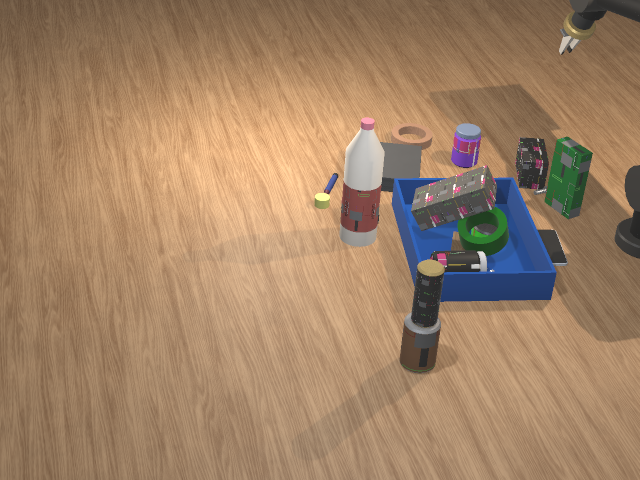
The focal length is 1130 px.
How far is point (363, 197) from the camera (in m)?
2.576
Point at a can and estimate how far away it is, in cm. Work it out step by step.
Position in the image: (419, 346)
Edges: (402, 341), (437, 346)
Apparent size = √((437 − 402)² + (346 − 341)²) = 35 px
Physical size ≈ 7.0 cm
Distance from the camera = focal length × physical size ÷ apparent size = 1130 × 7.0 ÷ 35 = 226.0 cm
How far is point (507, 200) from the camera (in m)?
2.834
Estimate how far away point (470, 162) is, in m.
2.967
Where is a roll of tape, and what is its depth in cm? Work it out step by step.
Position in the image: (412, 130)
Edges: (392, 130), (431, 139)
Apparent size = √((431 − 392)² + (139 − 130)²) = 40 px
Physical size ≈ 11.0 cm
Distance from the camera = focal length × physical size ÷ apparent size = 1130 × 11.0 ÷ 40 = 310.8 cm
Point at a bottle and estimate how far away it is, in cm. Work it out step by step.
Position in the image: (362, 187)
Edges: (343, 180), (381, 184)
Apparent size = √((381 − 343)² + (184 − 180)²) = 38 px
Physical size ≈ 8.9 cm
Distance from the camera = focal length × physical size ÷ apparent size = 1130 × 8.9 ÷ 38 = 264.7 cm
